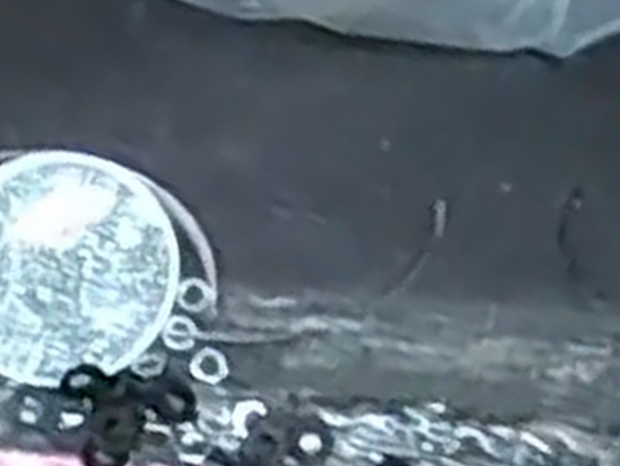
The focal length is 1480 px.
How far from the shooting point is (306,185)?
654 mm

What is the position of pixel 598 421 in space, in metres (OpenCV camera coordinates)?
(0.121, 0.079, 0.632)

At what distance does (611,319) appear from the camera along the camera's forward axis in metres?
0.649

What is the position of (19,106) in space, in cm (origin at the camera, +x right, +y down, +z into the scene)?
(-13.0, -5.6, 65.5)

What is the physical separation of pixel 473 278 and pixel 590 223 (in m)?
0.060

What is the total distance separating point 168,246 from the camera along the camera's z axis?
63.2 cm

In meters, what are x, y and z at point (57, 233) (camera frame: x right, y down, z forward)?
(-0.108, 0.000, 0.631)

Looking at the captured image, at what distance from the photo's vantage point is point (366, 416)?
627mm

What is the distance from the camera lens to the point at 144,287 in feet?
2.057

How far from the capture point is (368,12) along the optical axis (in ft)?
2.158

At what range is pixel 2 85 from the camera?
65.6 cm

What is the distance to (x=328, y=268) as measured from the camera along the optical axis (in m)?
0.642

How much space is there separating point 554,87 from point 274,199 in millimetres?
140

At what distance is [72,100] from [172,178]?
59mm

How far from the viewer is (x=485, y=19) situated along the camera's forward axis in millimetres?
651

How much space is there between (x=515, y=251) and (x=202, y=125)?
0.150m
